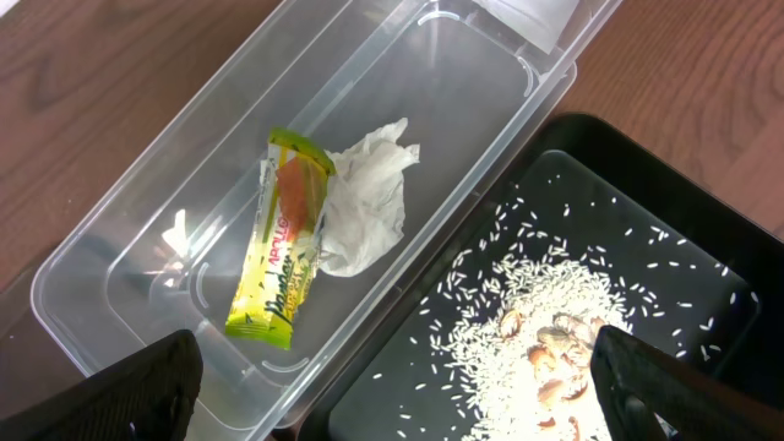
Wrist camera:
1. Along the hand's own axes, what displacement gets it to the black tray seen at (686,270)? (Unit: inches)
Move the gripper 7.6 inches right, 2.6 inches down and 5.9 inches forward.
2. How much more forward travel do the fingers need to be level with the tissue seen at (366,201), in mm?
165 millimeters in the pointing direction.
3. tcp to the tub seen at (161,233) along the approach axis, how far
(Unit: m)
0.139 meters or so.
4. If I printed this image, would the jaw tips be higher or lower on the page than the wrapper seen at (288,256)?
In the image, the jaw tips appear lower than the wrapper seen at (288,256).
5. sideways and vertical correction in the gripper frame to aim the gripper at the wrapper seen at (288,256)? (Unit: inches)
The sideways and vertical offset from the gripper's axis to the wrapper seen at (288,256) is 2.4 inches left and 1.9 inches down.
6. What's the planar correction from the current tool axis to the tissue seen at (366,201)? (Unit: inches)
To center the tissue seen at (366,201) on the tool axis, the gripper moves 0.6 inches left and 1.0 inches down.
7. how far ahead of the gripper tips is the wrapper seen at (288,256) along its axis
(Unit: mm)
136 millimeters along the approach axis.
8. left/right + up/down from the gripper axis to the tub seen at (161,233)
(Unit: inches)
The sideways and vertical offset from the gripper's axis to the tub seen at (161,233) is 5.4 inches left and 1.4 inches down.
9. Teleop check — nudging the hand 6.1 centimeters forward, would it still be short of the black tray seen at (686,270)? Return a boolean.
true
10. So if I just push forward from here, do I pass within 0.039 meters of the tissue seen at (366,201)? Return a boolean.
true
